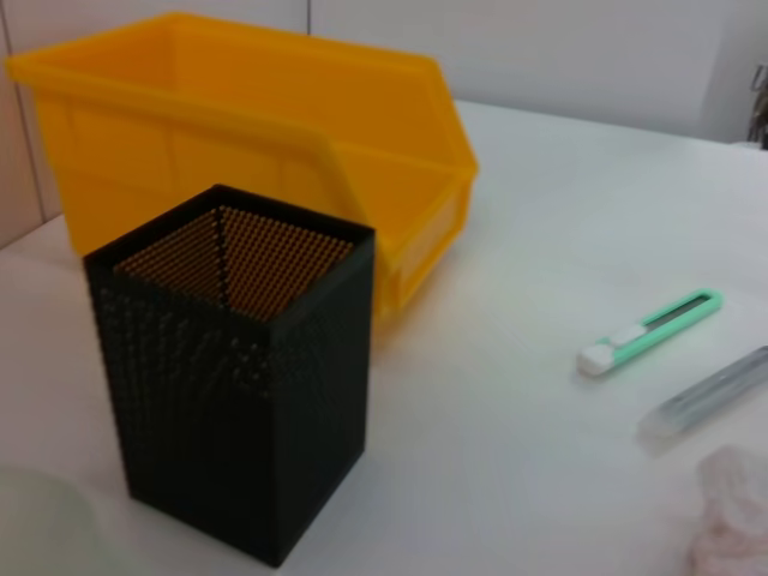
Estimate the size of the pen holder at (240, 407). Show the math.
Physical span: about 13.1 cm
Opposite edges: (211, 535), (232, 188)
Span in pixels = sqrt((232 - 211)^2 + (535 - 188)^2) = 348 px
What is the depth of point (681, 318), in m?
0.409
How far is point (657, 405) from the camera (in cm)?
35.8
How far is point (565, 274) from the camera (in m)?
0.460
